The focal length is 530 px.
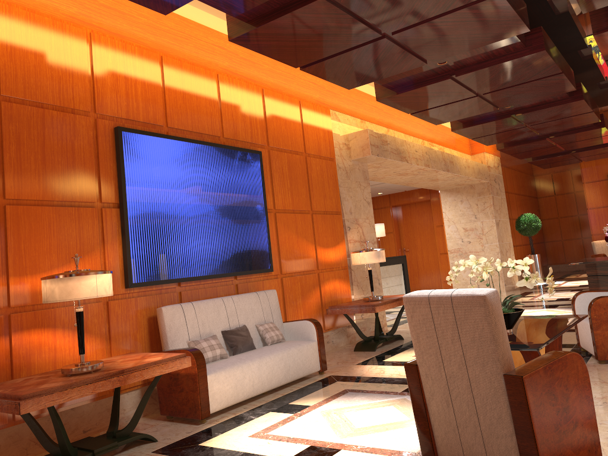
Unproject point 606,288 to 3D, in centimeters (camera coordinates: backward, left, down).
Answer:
(-842, -484, 130)

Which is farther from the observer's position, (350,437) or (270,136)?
(270,136)

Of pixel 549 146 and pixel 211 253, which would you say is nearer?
pixel 211 253

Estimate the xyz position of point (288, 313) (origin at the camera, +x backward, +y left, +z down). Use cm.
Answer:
(-639, 19, 129)

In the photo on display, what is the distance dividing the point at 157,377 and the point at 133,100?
2595 mm

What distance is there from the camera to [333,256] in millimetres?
7401

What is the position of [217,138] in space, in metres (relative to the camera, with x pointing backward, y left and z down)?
(-5.87, 0.97, -0.76)

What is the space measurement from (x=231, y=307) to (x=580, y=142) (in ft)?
33.1

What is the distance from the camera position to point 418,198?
15.6 metres

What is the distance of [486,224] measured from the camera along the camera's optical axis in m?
13.1

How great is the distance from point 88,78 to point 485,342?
12.8ft

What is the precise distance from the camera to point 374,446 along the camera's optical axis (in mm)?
3290

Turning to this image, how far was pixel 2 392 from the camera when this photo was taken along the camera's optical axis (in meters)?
3.14

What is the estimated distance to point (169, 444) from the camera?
377 centimetres

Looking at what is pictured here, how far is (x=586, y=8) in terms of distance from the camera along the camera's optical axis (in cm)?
496

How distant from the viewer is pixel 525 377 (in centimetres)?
236

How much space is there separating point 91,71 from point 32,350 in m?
2.41

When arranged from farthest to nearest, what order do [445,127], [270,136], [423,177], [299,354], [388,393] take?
[445,127]
[423,177]
[270,136]
[299,354]
[388,393]

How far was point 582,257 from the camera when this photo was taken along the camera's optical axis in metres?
18.0

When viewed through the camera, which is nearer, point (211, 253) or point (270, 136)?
point (211, 253)

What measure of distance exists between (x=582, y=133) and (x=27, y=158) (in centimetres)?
1071

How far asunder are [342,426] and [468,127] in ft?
22.7

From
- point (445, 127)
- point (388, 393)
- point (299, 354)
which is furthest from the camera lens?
point (445, 127)
